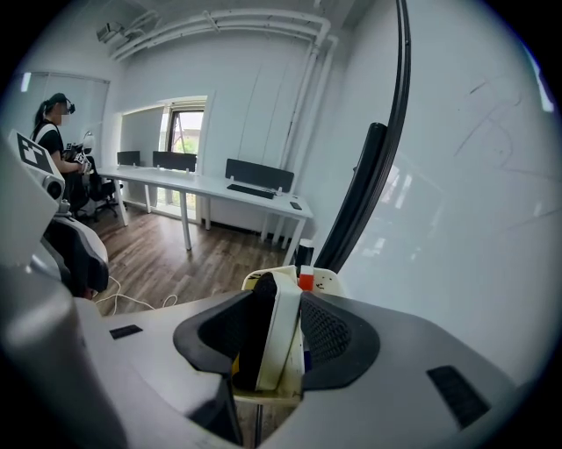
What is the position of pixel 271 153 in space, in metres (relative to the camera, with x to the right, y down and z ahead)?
(-0.099, -0.866, 1.449)

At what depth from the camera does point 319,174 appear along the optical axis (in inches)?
56.26

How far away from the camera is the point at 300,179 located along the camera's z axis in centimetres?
154.7

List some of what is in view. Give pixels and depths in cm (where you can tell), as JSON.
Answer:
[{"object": "eraser", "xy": [286, 351]}, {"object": "box", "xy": [327, 281], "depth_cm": 15.0}]

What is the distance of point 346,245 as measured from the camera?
139mm

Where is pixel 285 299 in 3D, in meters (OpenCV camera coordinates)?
(0.004, 0.053, 0.089)

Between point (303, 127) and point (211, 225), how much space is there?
1.80m

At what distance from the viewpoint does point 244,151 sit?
144.8cm

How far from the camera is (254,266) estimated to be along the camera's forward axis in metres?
1.42

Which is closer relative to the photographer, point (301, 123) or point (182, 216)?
point (182, 216)

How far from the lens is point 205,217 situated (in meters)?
1.72

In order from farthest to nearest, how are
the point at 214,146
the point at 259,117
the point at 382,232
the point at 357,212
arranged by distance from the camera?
the point at 214,146 > the point at 259,117 > the point at 357,212 > the point at 382,232

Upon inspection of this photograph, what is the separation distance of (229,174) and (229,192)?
1.688 feet

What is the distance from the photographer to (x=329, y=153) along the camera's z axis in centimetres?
121.5

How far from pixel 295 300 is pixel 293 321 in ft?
0.07

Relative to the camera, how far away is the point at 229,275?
1222 millimetres

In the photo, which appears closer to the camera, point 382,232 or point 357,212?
point 382,232

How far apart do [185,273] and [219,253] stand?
442mm
